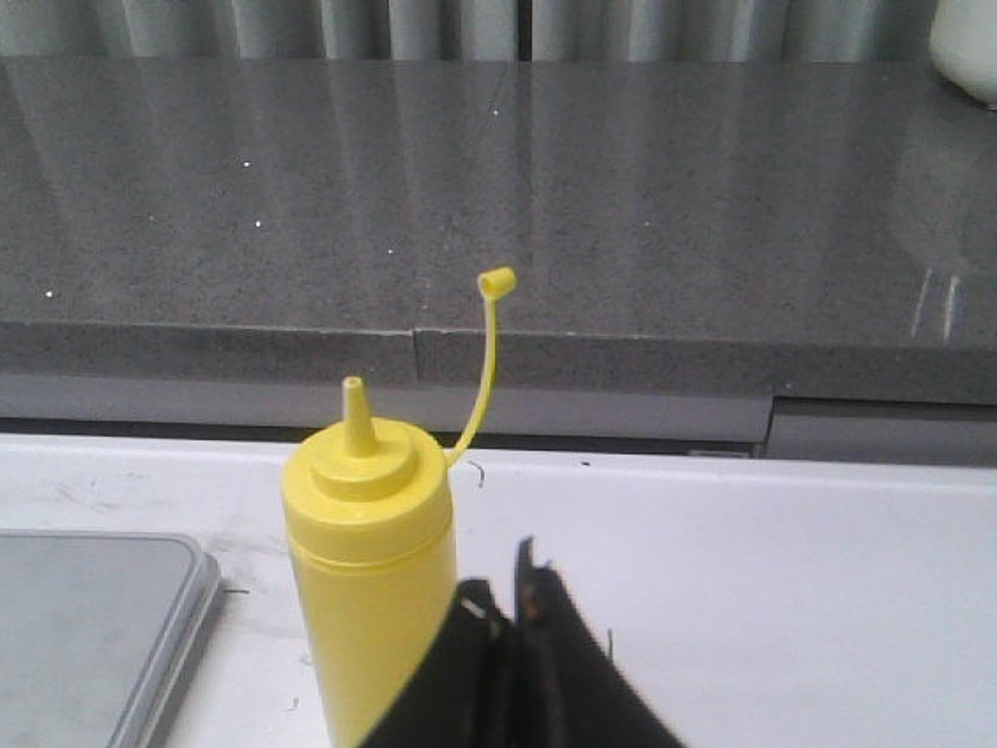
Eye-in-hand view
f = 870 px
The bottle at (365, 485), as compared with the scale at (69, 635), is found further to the right in the image.
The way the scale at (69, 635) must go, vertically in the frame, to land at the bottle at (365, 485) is up.
